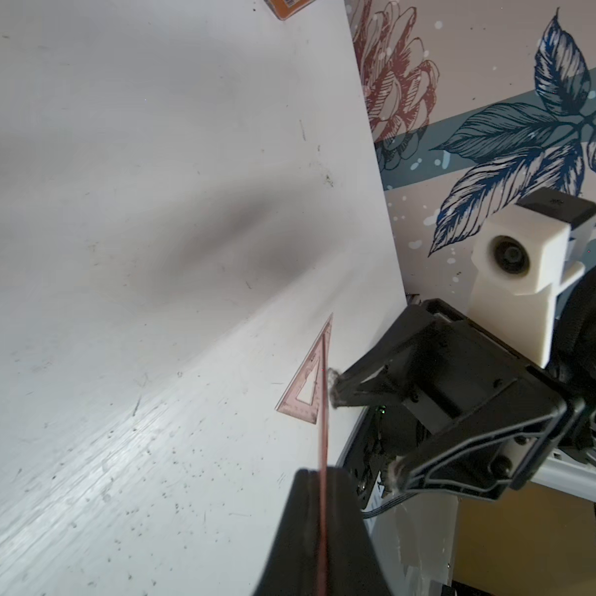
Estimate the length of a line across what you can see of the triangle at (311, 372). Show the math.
Actual size: about 12.1 cm
Edges: (295, 417), (332, 314)
Size in pixels = sqrt((332 - 295)^2 + (417 - 314)^2) = 109 px
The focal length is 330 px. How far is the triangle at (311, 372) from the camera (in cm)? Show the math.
Distance = focal length * actual size / size in pixels = 330 * 12.1 / 109 = 36.6 cm
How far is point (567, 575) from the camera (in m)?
0.768
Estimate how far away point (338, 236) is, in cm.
43.1
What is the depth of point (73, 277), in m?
0.176
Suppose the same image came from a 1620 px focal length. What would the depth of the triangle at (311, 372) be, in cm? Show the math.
Distance = focal length * actual size / size in pixels = 1620 * 12.1 / 109 = 179.8 cm
